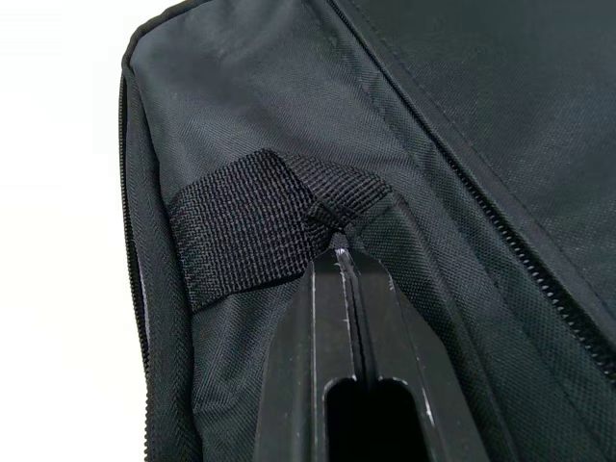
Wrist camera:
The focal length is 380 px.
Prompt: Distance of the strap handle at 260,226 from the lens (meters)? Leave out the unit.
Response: 0.108

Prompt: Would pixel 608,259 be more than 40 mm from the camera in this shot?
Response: yes

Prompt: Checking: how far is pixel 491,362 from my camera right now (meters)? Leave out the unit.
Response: 0.081

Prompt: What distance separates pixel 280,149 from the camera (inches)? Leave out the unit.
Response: 4.8

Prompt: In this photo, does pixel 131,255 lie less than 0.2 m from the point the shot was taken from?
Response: yes

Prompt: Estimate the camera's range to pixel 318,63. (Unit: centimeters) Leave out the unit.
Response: 14.0

